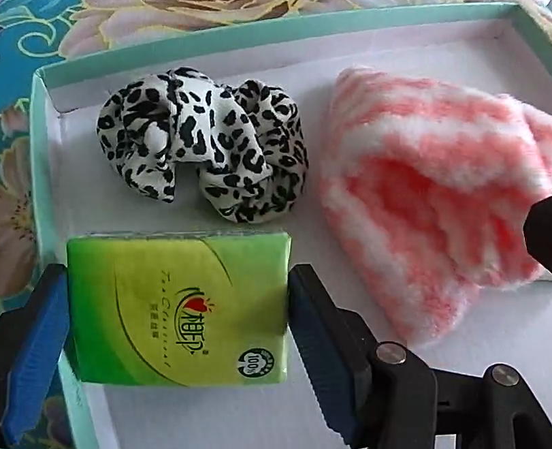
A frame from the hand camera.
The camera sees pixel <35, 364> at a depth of 79 mm.
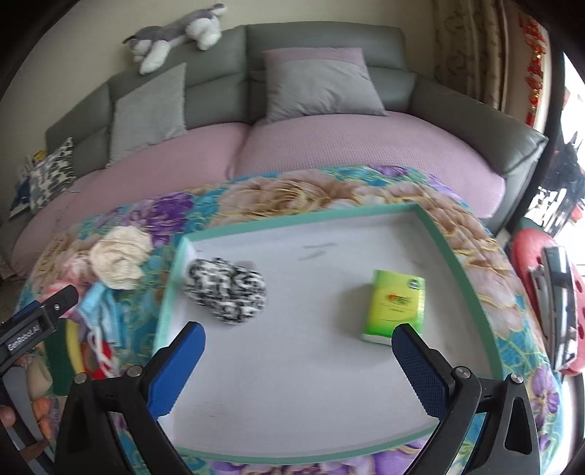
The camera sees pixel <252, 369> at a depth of 174 mm.
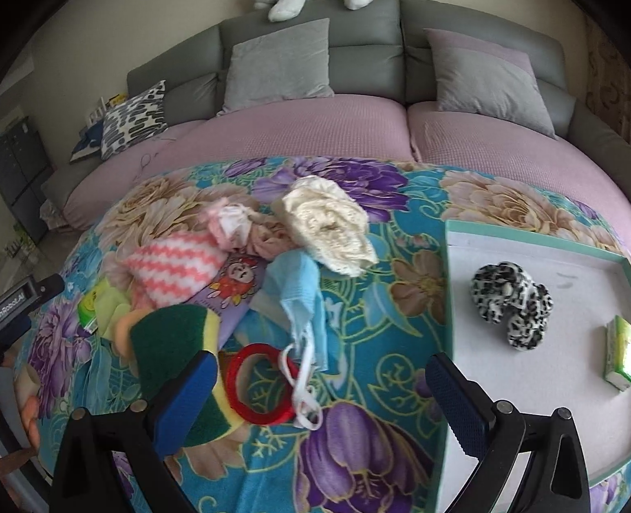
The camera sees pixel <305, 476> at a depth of 114 mm.
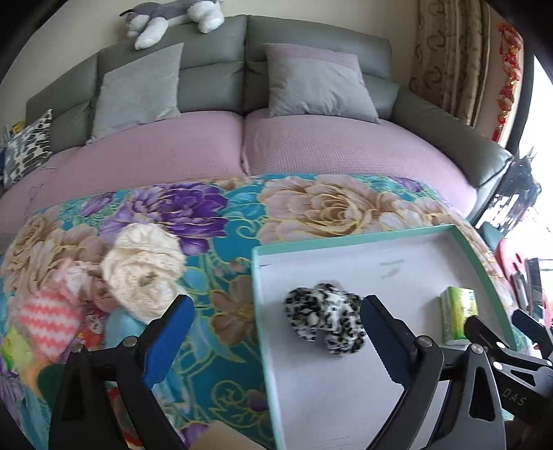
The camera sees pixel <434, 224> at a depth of 279 mm.
